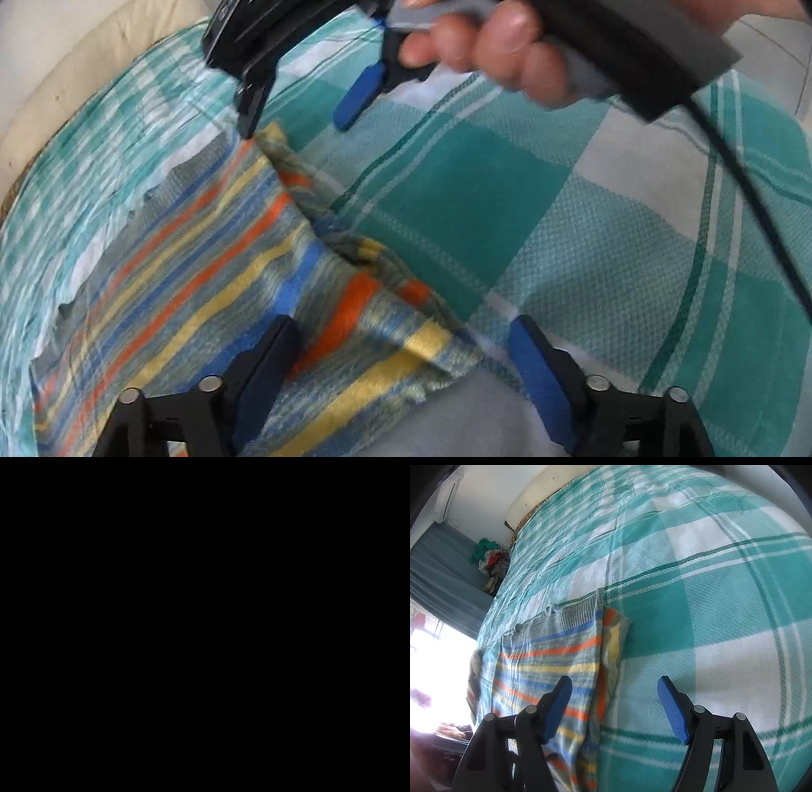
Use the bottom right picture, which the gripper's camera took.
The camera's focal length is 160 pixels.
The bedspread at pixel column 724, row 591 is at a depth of 0.11 metres.
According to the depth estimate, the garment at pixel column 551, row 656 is 0.22 metres from the camera.
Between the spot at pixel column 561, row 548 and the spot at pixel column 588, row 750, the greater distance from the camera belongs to the spot at pixel column 561, row 548.
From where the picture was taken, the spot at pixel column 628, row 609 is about 0.17 metres away.
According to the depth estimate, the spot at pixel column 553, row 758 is 0.15 metres from the camera.
